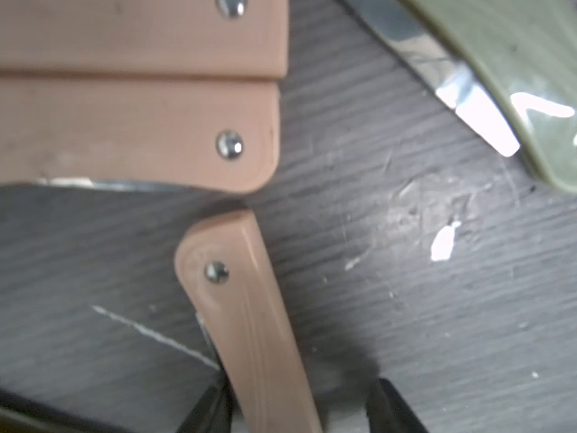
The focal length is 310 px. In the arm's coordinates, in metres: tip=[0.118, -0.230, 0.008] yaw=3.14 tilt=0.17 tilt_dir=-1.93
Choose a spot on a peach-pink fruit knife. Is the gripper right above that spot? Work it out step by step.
Peach-pink fruit knife: at (252, 340)
Going straight down, the gripper lands at: (295, 398)
Error right in the picture: about -0.011 m
Error up in the picture: about 0.026 m
Picture right, in the arm's axes = (cos(yaw), sin(yaw)) = (cos(3.14), sin(3.14)) = (-1.000, 0.002)
Picture up, in the arm's axes = (-sin(yaw), cos(yaw)) = (-0.002, -1.000)
Move = error right * picture right + error up * picture up = -0.011 * (-1.000, 0.002) + 0.026 * (-0.002, -1.000) = (0.011, -0.026) m
Target = tip + move = (0.118, -0.230) + (0.011, -0.026) = (0.129, -0.256) m
Distance to move = sqrt(0.011^2 + (-0.026)^2) = 0.028 m
Lined up (within 0.02 m)? 0.028 >= 0.02, so no
